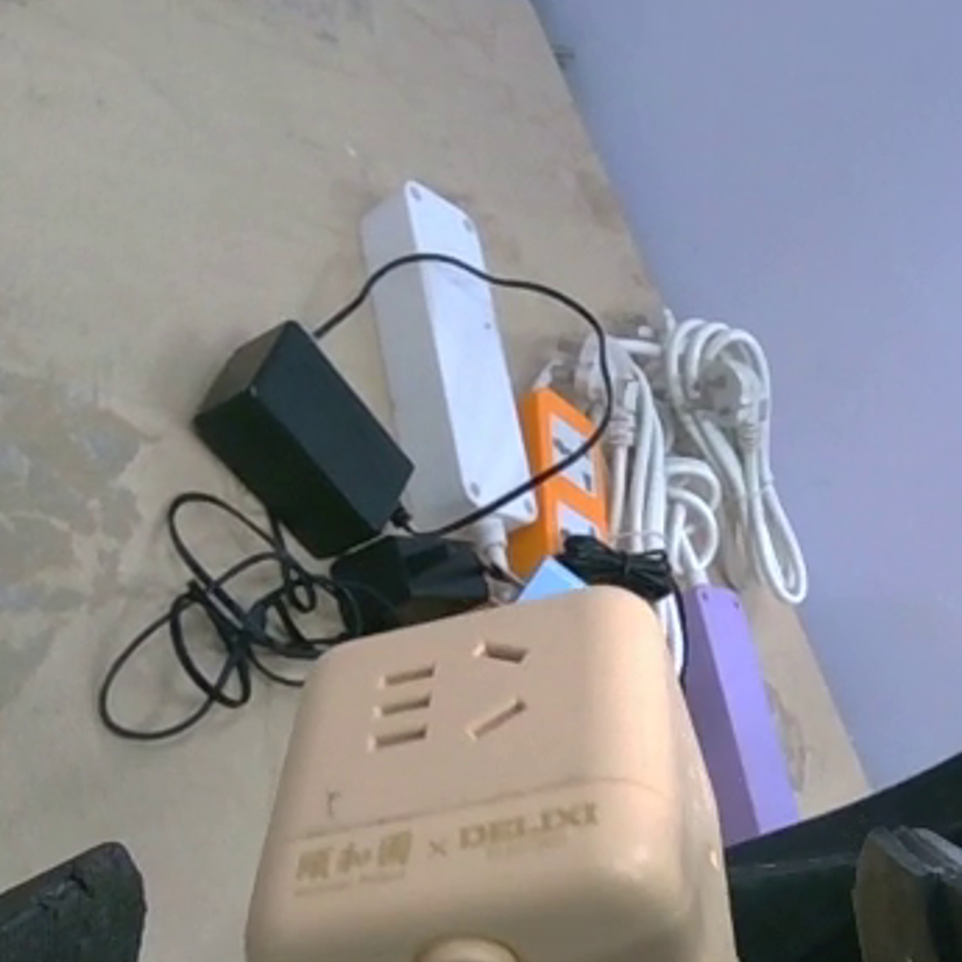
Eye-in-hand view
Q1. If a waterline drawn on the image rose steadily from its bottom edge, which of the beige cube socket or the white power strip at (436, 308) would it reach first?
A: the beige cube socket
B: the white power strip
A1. A: the beige cube socket

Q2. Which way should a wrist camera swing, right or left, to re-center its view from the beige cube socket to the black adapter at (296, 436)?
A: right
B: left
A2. B: left

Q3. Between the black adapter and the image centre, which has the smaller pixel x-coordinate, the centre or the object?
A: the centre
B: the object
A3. B: the object

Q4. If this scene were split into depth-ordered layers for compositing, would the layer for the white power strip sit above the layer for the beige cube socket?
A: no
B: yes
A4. A: no

